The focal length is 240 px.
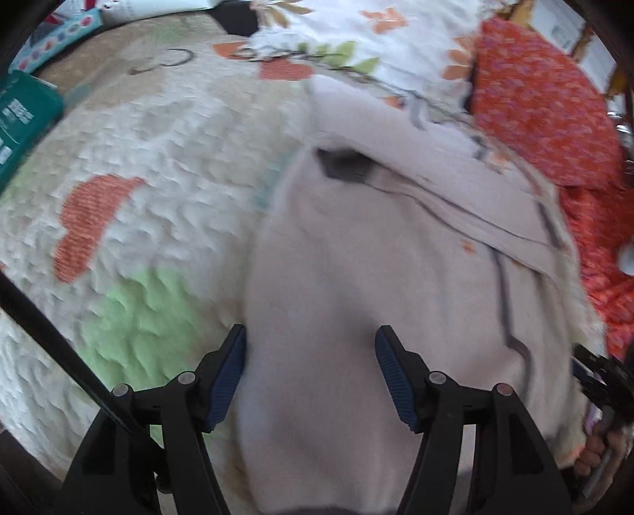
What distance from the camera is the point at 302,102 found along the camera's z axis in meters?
0.219

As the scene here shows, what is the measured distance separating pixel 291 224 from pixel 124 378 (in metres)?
0.123

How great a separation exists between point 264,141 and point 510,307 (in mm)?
244

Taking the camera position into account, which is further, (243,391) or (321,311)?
(321,311)

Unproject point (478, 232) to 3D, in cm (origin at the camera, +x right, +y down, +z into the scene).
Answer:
(14.5, -2.9, 17.8)

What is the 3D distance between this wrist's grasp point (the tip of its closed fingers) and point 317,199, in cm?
8.2

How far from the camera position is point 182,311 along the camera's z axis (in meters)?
0.099

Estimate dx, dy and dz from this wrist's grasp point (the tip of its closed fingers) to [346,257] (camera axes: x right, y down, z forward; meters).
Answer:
(0.019, -0.040, 0.008)

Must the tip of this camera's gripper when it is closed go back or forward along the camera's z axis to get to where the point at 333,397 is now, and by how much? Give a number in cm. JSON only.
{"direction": "back", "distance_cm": 2.9}

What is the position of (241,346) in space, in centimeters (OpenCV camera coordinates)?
(-3.1, 3.6, 9.9)

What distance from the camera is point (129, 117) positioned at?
5.73 inches

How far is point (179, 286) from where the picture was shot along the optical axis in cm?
10.4

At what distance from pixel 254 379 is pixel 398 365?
0.063m

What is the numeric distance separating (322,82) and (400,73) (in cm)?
16.7

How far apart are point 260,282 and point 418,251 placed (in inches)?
4.09

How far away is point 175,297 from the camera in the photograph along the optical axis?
0.329 ft

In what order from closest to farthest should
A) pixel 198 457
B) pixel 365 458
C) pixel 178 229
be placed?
pixel 198 457, pixel 365 458, pixel 178 229

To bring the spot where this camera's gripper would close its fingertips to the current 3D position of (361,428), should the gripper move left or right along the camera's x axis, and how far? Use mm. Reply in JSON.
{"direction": "right", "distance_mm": 23}

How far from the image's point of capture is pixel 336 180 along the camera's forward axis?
168 millimetres

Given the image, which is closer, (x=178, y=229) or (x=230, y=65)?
(x=178, y=229)

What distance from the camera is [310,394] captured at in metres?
0.101

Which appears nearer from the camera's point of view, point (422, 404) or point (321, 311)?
point (422, 404)

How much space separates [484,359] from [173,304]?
0.614 ft

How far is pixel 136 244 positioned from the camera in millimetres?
104

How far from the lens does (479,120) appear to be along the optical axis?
412 millimetres

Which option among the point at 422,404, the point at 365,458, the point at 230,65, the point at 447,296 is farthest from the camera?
the point at 230,65

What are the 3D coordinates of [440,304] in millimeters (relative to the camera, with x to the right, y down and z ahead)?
(80, 24, 138)
